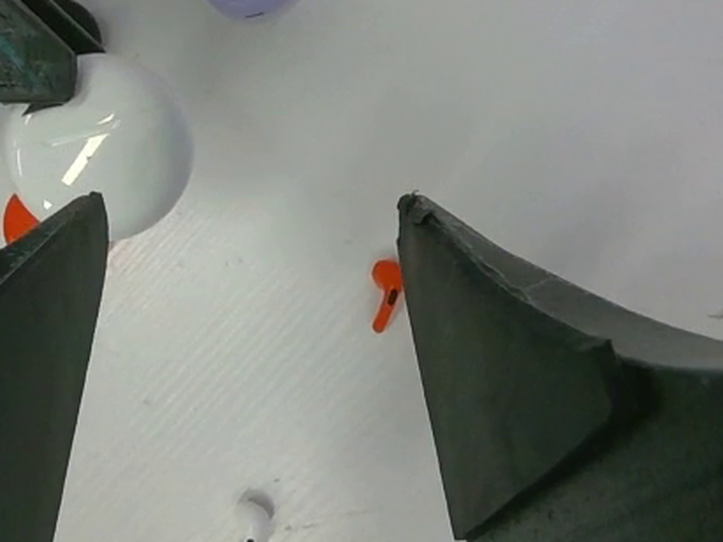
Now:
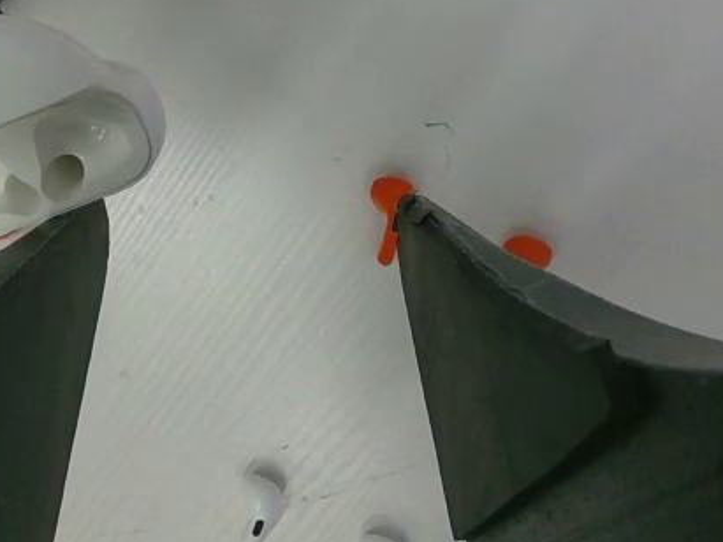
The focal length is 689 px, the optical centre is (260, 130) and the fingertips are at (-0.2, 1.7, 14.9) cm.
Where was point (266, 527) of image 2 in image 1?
out of view
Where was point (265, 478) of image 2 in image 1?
[257, 505]
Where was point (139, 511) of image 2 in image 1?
[143, 525]
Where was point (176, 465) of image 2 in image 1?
[181, 486]
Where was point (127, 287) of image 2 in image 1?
[160, 327]
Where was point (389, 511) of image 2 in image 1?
out of view
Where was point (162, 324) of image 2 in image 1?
[185, 362]
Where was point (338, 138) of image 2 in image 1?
[350, 224]
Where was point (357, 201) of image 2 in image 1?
[361, 277]
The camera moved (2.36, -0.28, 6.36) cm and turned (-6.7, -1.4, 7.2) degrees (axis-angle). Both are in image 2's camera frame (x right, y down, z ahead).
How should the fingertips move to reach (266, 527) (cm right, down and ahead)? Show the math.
Match in image 1: out of view, so can't triangulate
Depth by eye ≈ 26.5 cm
Right of the camera = (x - centre x) · depth / focal length = (266 - 260) · 26.5 / 689 = 0.2 cm
Down from the camera = (y - centre y) · depth / focal length = (527 - 130) · 26.5 / 689 = 15.3 cm
From the fingertips = (right, down, depth) - fingertips = (0.2, 15.3, 26.5) - (-0.2, 1.7, 14.9) = (0.4, 13.6, 11.6) cm
Between the fingers? no
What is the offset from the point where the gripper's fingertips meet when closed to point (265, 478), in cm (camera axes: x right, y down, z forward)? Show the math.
Match in image 1: (257, 505)
Lens distortion: small
With the camera's turn undone = (257, 505) rotated by (6.7, 1.4, -7.2) degrees = (313, 403)
Disparity in y = 403 - 478 = -75 px
Pixels from centre = 403 - 130 = 273 px
Depth = (focal length · move down - pixels from centre · move ahead) / disparity = (689 · (-0.28) - 273 · 6.36) / (-75) = (-192.92 - 1736.28) / (-75) = -1929.2 / (-75) = 25.7 cm
Right of the camera = (x - centre x) · depth / focal length = (265 - 260) · 25.7 / 689 = 0.2 cm
Down from the camera = (y - centre y) · depth / focal length = (478 - 130) · 25.7 / 689 = 13.0 cm
From the fingertips = (right, down, depth) - fingertips = (0.2, 13.0, 25.7) - (-0.2, 1.7, 14.9) = (0.4, 11.3, 10.8) cm
Between the fingers? no
